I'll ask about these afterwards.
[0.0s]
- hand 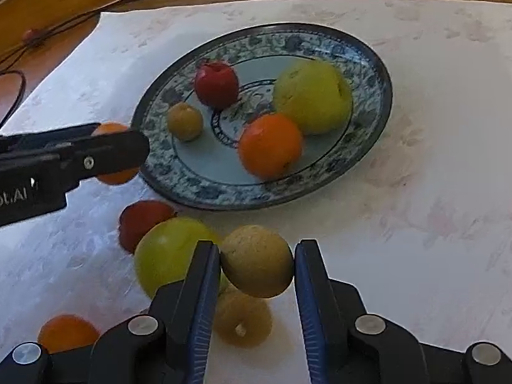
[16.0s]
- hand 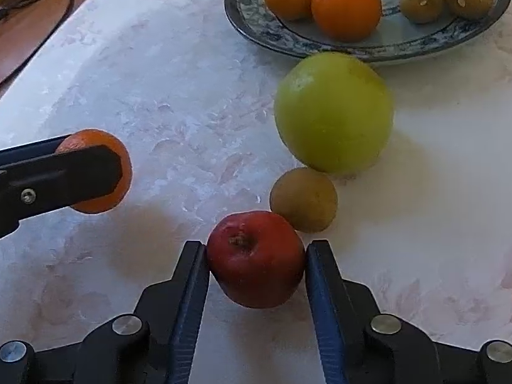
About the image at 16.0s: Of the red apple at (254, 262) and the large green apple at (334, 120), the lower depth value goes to the red apple.
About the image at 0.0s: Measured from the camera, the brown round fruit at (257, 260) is 0.11 m away.
